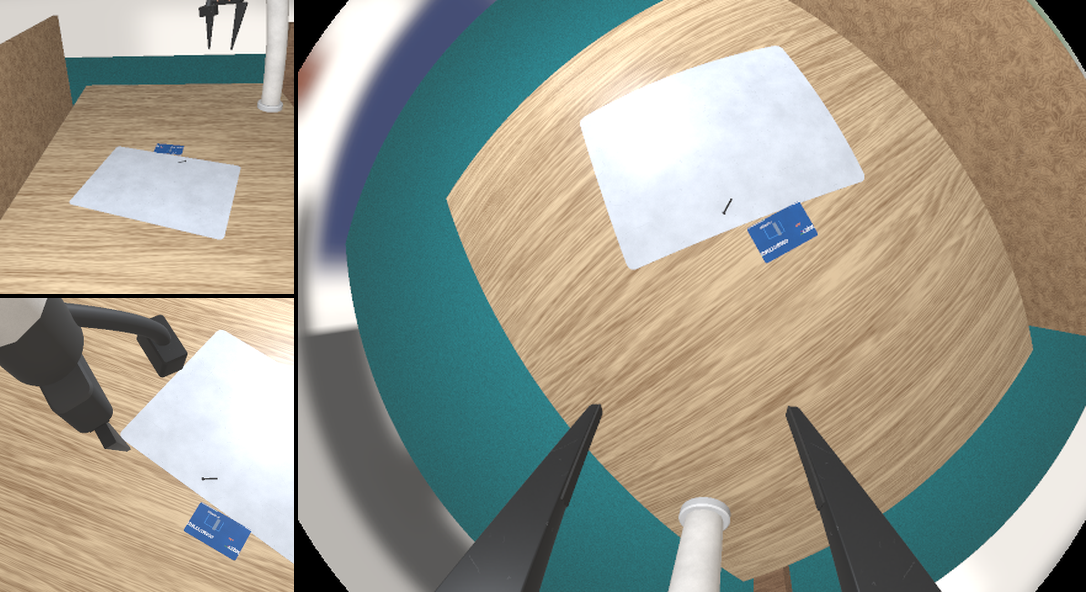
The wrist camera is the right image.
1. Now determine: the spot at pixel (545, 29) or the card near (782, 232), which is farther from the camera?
the spot at pixel (545, 29)
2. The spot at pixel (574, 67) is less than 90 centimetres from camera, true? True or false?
true
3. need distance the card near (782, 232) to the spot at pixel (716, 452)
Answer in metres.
approx. 0.339 metres
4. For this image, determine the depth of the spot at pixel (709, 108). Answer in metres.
approx. 0.364 metres
